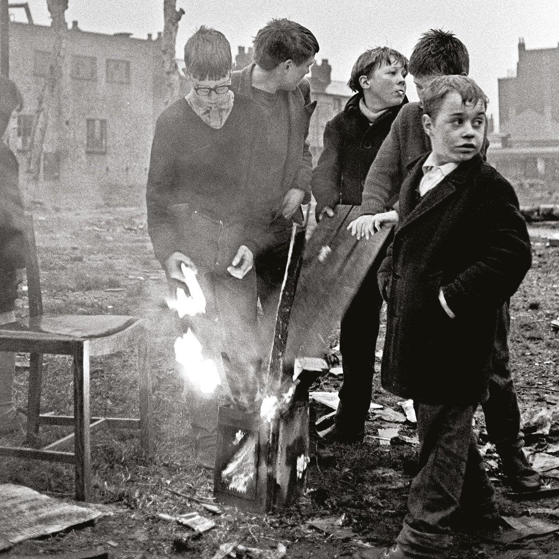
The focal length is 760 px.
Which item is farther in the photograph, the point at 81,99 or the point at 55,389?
the point at 81,99

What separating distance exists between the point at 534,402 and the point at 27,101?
35.4 meters

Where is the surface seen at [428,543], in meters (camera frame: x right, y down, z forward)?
(0.58, 1.03, 2.98)

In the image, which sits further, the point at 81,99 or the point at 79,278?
the point at 81,99

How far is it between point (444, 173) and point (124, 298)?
21.1 ft

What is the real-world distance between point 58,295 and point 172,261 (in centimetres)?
559

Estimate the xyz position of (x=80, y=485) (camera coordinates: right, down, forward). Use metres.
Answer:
(-0.94, 0.97, 3.61)

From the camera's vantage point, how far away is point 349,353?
4.44 metres

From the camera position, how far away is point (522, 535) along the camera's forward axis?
3.30 m

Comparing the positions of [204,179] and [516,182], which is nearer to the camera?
[204,179]

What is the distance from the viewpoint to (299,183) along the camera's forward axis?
435 centimetres

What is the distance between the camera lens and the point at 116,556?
307cm

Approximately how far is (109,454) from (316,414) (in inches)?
58.4

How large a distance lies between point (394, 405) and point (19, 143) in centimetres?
3366

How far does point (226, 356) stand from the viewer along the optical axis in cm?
360

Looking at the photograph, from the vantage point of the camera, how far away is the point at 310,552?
3176mm

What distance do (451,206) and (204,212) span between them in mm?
1563

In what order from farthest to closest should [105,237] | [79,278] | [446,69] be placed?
[105,237] > [79,278] > [446,69]

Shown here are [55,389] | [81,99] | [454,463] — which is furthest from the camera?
[81,99]

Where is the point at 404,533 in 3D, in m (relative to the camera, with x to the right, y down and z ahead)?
(0.49, 1.01, 3.03)

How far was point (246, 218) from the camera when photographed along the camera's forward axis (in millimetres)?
4164

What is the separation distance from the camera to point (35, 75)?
120ft

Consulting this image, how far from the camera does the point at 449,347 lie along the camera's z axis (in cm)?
301
